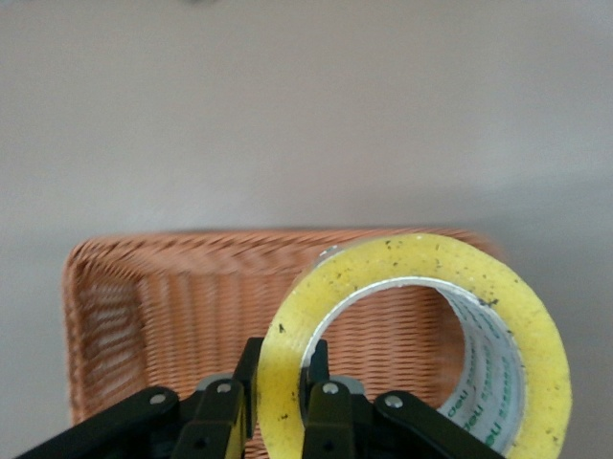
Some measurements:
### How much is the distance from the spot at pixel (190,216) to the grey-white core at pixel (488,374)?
27.4cm

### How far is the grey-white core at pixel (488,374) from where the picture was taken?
16.0cm

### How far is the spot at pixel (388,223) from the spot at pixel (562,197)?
15.1cm

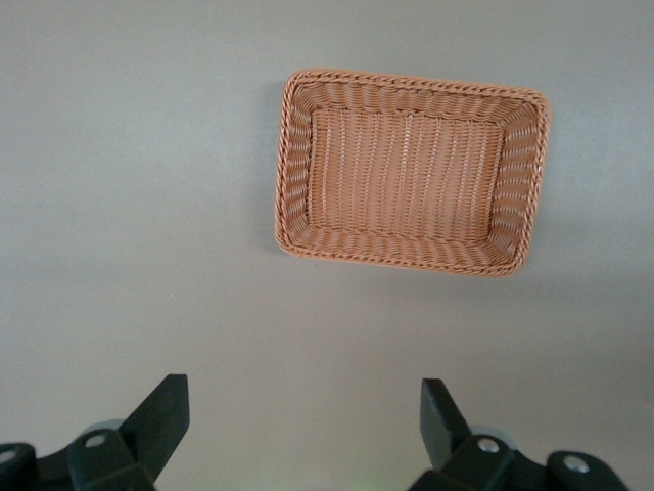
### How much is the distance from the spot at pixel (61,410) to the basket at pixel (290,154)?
59.1cm

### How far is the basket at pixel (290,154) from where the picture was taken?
53.4cm

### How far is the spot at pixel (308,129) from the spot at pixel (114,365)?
49.8cm

